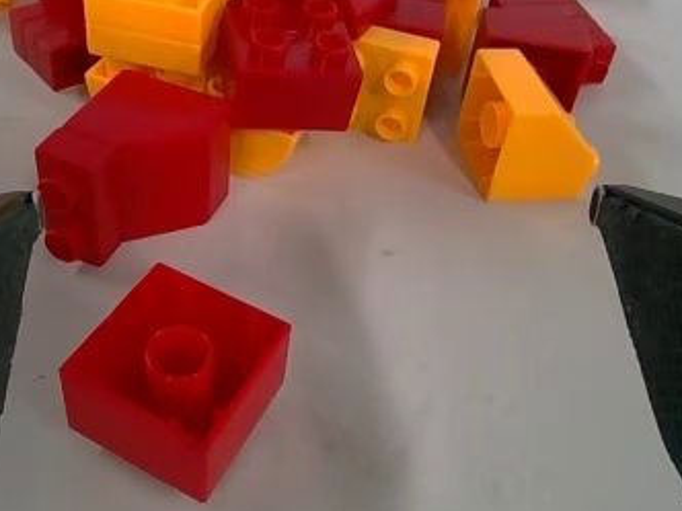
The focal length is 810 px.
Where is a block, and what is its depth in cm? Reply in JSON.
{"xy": [169, 384], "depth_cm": 13.4}
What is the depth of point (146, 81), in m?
0.202
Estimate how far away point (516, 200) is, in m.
0.220
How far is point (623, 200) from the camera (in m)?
0.099
